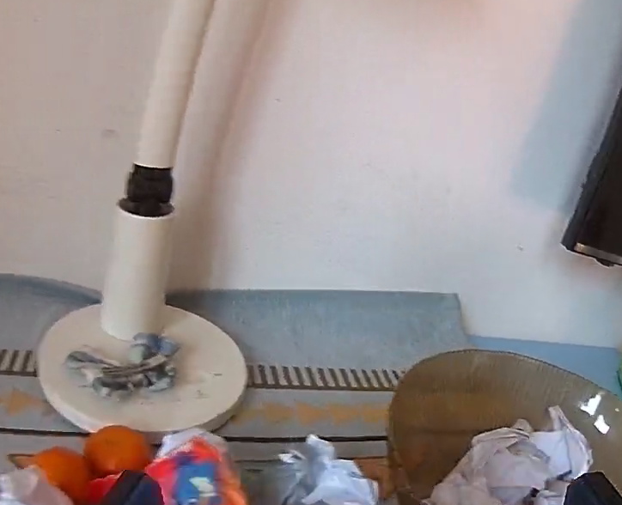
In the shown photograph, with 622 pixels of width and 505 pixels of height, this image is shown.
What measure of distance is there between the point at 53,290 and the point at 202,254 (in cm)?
14.0

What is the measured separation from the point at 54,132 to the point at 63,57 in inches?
2.43

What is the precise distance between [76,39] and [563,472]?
1.612 ft

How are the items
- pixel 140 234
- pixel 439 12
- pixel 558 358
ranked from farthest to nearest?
pixel 558 358, pixel 439 12, pixel 140 234

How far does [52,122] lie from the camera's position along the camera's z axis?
383mm

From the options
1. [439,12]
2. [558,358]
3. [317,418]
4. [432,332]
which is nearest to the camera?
[317,418]

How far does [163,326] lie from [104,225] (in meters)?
0.103

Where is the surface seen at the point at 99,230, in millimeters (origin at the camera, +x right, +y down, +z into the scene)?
(-182, -23, 431)

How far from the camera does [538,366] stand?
40.3 centimetres

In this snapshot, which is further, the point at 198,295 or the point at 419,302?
the point at 419,302

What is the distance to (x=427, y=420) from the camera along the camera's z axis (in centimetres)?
35.9

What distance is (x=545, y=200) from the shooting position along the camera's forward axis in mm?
544

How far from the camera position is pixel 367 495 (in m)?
0.268

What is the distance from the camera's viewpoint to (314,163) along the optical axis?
462 mm

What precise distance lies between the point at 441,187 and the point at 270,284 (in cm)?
19.1

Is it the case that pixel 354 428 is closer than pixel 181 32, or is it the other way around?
pixel 181 32

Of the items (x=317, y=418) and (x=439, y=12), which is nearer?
(x=317, y=418)

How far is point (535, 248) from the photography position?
570 millimetres

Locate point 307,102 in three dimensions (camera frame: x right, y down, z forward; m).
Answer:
(-0.005, -0.128, 0.437)

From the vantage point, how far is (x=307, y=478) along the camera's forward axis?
0.272 metres

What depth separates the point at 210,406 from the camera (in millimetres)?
344

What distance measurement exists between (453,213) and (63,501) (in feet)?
1.433

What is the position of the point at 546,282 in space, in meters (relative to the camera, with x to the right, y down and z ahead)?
(0.286, 0.031, 0.598)
